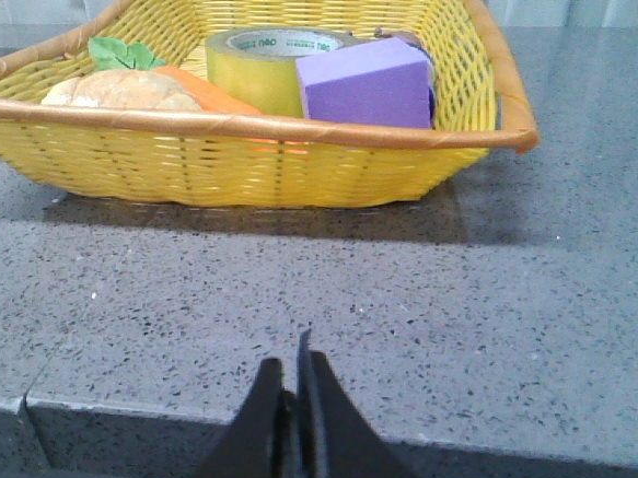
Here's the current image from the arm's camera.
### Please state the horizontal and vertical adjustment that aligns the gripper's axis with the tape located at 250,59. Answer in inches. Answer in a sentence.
The in-plane displacement from the gripper axis to the tape located at 250,59 amounts to 1.0 inches to the left and 2.5 inches up.

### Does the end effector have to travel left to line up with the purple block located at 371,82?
Nope.

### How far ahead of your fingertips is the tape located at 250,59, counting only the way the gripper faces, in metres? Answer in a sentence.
The remaining forward travel before the fingers are even with the tape located at 250,59 is 0.261 metres.

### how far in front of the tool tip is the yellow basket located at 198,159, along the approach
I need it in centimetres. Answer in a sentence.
Depth-wise, along the approach, the yellow basket located at 198,159 lies in front of the fingers by 15.3 centimetres.

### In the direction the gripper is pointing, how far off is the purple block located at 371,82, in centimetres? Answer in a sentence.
The axial distance from the jaws to the purple block located at 371,82 is 17.7 centimetres.

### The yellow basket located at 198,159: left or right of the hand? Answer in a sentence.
To line up with the yellow basket located at 198,159, the gripper must shift left.

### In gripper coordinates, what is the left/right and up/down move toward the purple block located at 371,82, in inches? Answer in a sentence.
Aligning the claw with the purple block located at 371,82 in the gripper's own frame takes 1.5 inches to the right and 2.2 inches up.

